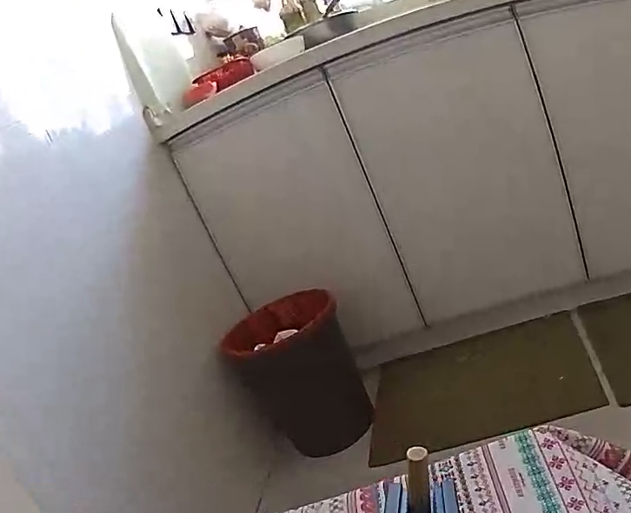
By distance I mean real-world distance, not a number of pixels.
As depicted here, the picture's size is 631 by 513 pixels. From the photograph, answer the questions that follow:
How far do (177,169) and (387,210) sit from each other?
0.49m

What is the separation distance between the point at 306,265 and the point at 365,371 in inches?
12.92

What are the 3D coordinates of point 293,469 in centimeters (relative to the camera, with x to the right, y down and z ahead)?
(-5.9, 46.0, 111.4)

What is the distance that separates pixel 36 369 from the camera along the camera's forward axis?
0.66 m

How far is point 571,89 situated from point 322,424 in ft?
2.85

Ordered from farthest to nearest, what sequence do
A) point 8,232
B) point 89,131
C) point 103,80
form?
point 103,80
point 89,131
point 8,232

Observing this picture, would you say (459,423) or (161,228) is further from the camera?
(161,228)

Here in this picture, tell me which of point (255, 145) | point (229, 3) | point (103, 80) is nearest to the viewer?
point (103, 80)

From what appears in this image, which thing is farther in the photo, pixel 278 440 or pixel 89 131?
pixel 278 440

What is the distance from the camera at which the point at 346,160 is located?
1133 millimetres

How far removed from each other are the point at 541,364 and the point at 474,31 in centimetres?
71.6

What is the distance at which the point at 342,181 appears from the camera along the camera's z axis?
3.776 feet

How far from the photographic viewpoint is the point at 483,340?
4.073 ft

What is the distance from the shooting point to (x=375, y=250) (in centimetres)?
119.7

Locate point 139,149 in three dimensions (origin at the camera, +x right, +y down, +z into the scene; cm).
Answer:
(-37.9, -23.7, 109.4)

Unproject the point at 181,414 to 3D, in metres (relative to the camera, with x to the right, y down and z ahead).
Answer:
(-0.253, 0.275, 0.932)

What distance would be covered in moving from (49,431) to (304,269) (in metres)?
0.73

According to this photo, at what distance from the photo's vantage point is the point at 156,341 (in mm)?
945

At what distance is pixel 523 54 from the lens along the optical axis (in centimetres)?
97.0

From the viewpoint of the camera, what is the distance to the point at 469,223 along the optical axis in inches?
44.42

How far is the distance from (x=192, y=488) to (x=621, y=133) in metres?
1.09

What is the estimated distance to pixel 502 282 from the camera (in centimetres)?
116.8

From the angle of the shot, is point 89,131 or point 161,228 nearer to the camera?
point 89,131
